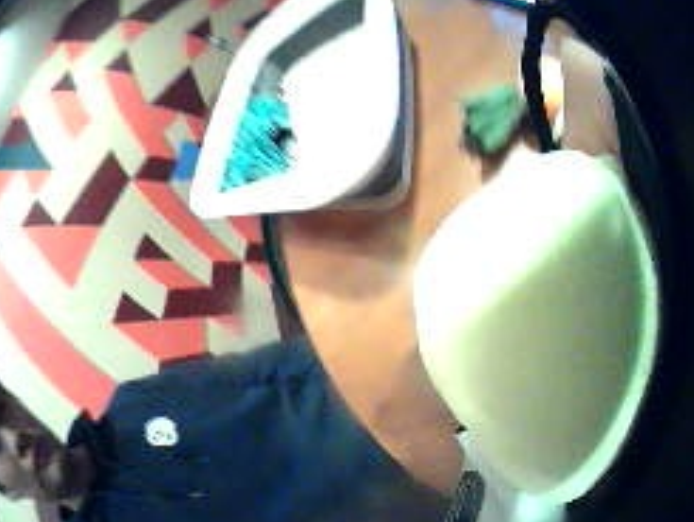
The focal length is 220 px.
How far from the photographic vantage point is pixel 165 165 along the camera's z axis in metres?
1.457

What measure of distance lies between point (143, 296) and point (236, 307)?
625 millimetres

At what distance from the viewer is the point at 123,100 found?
95.1 centimetres

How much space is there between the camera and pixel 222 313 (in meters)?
1.240

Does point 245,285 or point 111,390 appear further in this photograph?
point 245,285

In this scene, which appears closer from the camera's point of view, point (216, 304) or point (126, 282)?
point (126, 282)

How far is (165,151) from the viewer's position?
4.684 ft

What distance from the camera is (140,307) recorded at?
0.839m

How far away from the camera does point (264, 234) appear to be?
6.996 ft

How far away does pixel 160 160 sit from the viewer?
1.402 m

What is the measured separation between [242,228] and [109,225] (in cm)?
121.0

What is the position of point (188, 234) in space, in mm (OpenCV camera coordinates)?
(-1239, -231, 1440)

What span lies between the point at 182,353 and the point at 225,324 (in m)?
0.355

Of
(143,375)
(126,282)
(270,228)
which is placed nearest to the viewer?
(143,375)

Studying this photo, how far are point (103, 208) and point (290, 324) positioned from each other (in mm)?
1694

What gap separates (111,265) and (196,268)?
1.959 ft

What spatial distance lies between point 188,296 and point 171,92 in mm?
1919

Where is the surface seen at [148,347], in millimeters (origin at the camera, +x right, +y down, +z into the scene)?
(-942, 431, 736)

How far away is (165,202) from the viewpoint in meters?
1.389

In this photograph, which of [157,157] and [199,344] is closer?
[199,344]

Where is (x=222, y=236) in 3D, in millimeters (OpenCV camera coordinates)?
(-1075, -224, 1711)

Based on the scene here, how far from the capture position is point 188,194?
163.9 centimetres

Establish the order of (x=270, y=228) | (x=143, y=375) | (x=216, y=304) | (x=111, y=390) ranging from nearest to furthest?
1. (x=111, y=390)
2. (x=143, y=375)
3. (x=216, y=304)
4. (x=270, y=228)
